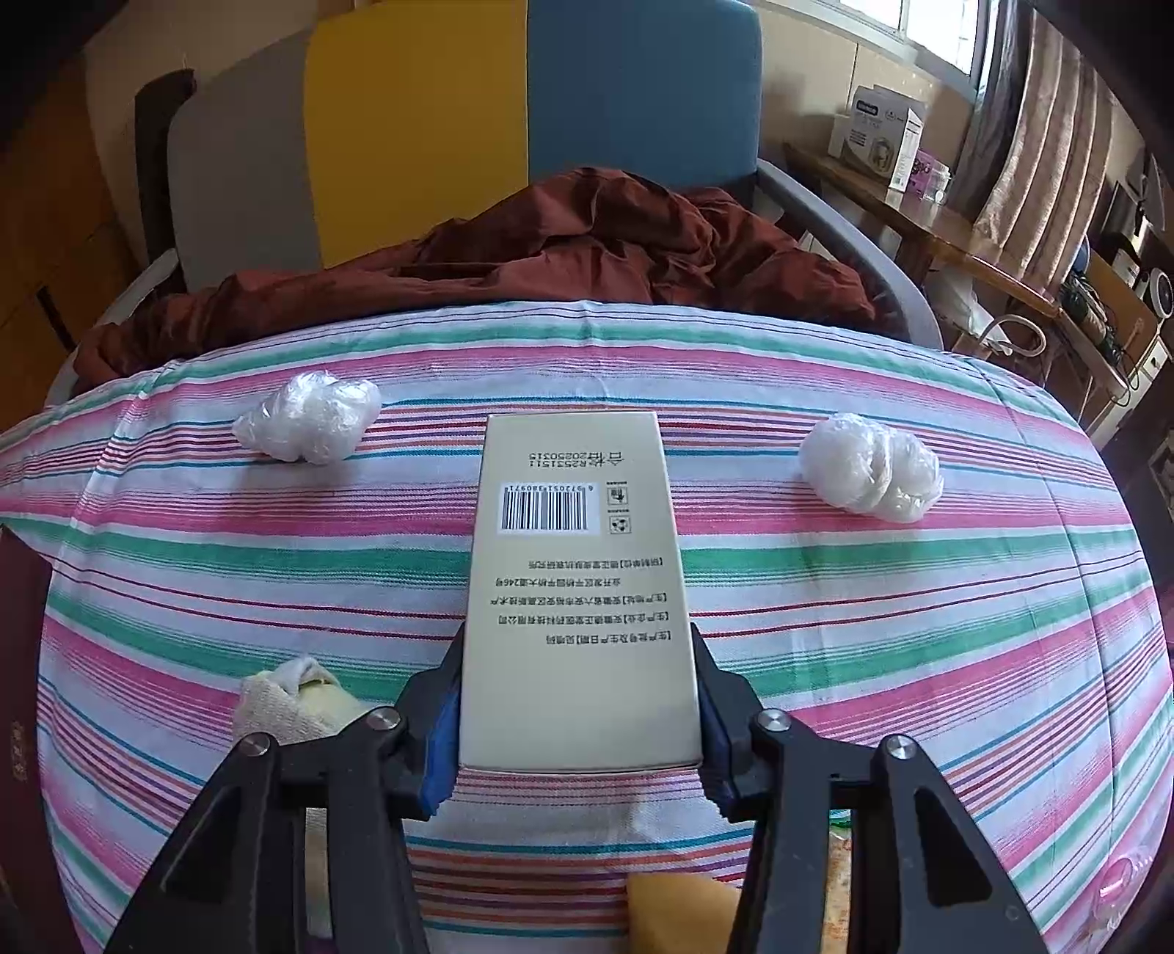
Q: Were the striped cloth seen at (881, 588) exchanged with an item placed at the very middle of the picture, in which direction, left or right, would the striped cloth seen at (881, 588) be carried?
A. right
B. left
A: B.
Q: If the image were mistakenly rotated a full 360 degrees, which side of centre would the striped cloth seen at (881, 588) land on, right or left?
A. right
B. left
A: A.
